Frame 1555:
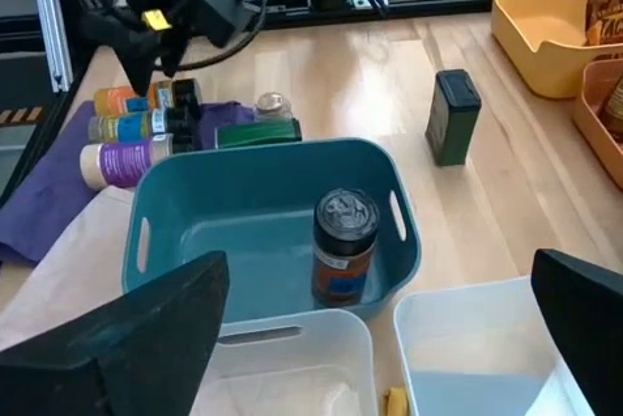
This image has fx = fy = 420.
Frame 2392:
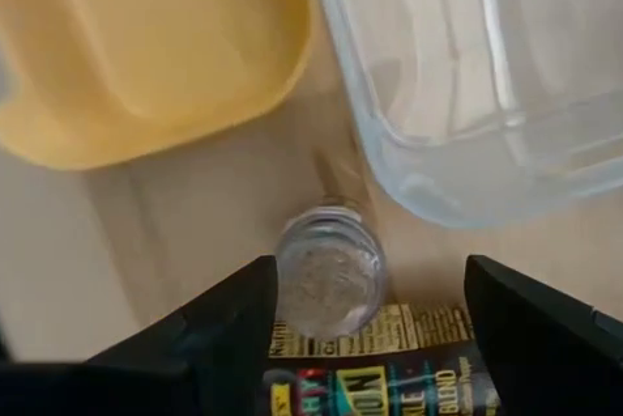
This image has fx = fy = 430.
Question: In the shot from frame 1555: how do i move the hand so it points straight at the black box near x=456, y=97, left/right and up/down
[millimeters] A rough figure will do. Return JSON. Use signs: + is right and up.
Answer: {"right_mm": 102, "up_mm": 9}

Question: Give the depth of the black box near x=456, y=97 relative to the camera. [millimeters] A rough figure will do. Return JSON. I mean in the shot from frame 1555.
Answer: {"answer_mm": 405}

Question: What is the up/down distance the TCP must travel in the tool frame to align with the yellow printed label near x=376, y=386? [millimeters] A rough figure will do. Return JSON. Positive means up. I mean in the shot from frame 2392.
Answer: {"up_mm": -57}

